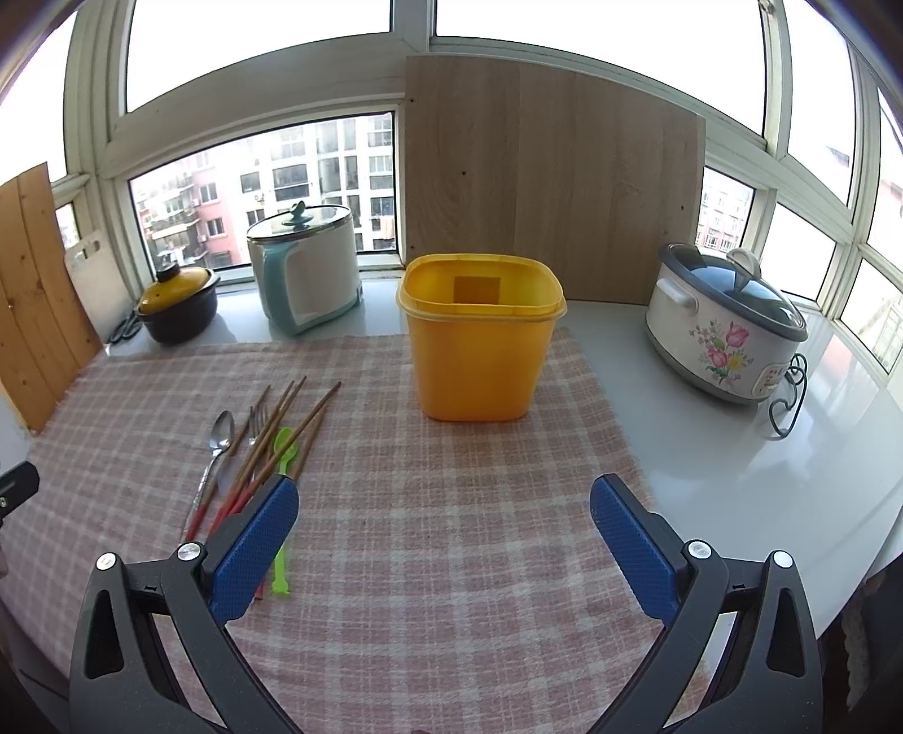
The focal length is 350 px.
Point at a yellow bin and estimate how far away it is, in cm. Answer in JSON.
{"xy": [480, 339], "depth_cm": 27.7}
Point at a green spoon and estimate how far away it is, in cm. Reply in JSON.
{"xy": [285, 436], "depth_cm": 32.8}
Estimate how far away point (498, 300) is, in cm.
37.1
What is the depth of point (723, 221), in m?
0.604
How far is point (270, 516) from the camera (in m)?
0.087
